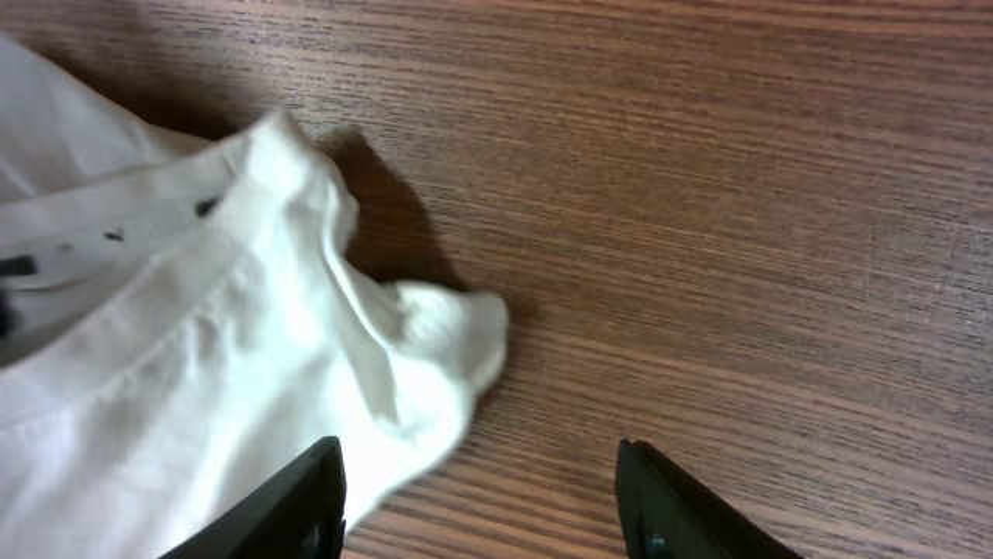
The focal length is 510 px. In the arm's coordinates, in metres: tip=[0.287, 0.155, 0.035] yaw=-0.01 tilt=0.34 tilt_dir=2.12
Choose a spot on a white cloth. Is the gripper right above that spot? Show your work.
White cloth: at (233, 350)
Spot straight below the gripper: (523, 379)
Error right in the picture ≈ -0.084 m
Error up in the picture ≈ 0.006 m
Picture right, in the arm's axes = (cos(yaw), sin(yaw)) = (cos(-0.01), sin(-0.01)) = (1.000, -0.010)
Picture up, in the arm's axes = (-sin(yaw), cos(yaw)) = (0.010, 1.000)
Move = error right · picture right + error up · picture up = -0.084 · (1.000, -0.010) + 0.006 · (0.010, 1.000) = (-0.084, 0.007) m
New position = tip + move = (0.287, 0.155) + (-0.084, 0.007) = (0.203, 0.162) m
Length of the move = √((-0.084)² + 0.007²) = 0.084 m
Lined up (within 0.02 m)? 0.084 ≥ 0.02, so no
